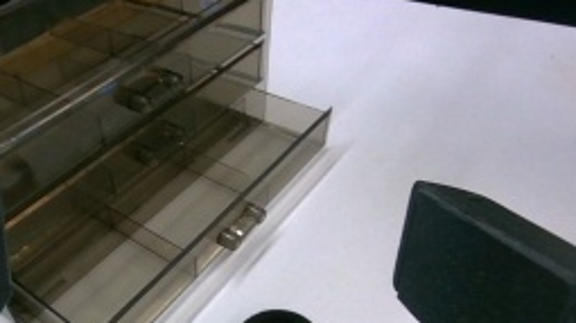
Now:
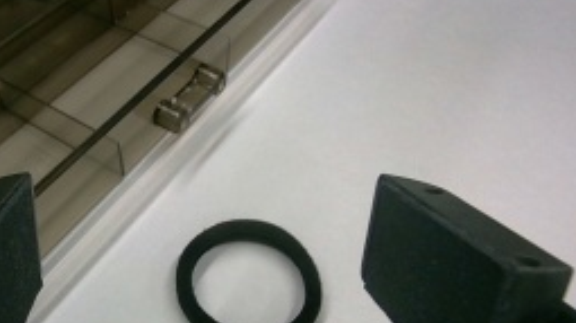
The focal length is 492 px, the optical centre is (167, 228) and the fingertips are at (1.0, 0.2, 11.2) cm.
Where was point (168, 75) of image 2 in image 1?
[229, 212]
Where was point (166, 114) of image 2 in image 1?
[226, 238]
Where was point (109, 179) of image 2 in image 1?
[185, 279]
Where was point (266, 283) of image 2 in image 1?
out of view
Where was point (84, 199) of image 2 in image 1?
[168, 293]
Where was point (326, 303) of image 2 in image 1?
out of view
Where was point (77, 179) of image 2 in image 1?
[169, 280]
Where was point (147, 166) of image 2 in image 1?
[212, 270]
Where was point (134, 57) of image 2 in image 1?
[200, 192]
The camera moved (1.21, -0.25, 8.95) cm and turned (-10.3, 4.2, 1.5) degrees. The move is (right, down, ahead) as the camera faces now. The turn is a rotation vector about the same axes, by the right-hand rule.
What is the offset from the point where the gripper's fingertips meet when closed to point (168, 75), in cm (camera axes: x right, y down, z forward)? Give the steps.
In image 1: (229, 212)
Lens distortion: small
With the camera's turn undone = (229, 212) rotated by (10.3, -4.2, -1.5) degrees = (192, 121)
Parallax in y = 121 - 75 = 46 px
Pixels from centre = 121 - 228 = -107 px
Depth = (focal length * move down - pixels from centre * move ahead) / parallax = (492 * (-0.25) - (-107) * 8.95) / 46 = (-123 - (-957.65)) / 46 = 834.65 / 46 = 18.1 cm
Right of the camera = (x - centre x) * depth / focal length = (168 - 167) * 18.1 / 492 = 0.0 cm
Down from the camera = (y - centre y) * depth / focal length = (75 - 228) * 18.1 / 492 = -5.6 cm
Offset = (right, down, depth) - fingertips = (0.0, -5.6, 18.1) - (1.0, 0.2, 11.2) = (-1.0, -5.8, 6.9) cm
Between the fingers? no
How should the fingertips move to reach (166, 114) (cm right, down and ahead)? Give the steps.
In image 1: (226, 238)
Lens distortion: small
With the camera's turn undone = (226, 238) rotated by (10.3, -4.2, -1.5) degrees = (189, 148)
Parallax in y = 148 - 114 = 34 px
Pixels from centre = 148 - 228 = -80 px
Depth = (focal length * move down - pixels from centre * move ahead) / parallax = (492 * (-0.25) - (-80) * 8.95) / 34 = (-123 - (-716)) / 34 = 593 / 34 = 17.4 cm
Right of the camera = (x - centre x) * depth / focal length = (166 - 167) * 17.4 / 492 = 0.0 cm
Down from the camera = (y - centre y) * depth / focal length = (114 - 228) * 17.4 / 492 = -4.0 cm
Offset = (right, down, depth) - fingertips = (0.0, -4.0, 17.4) - (1.0, 0.2, 11.2) = (-1.0, -4.2, 6.2) cm
Between the fingers? no
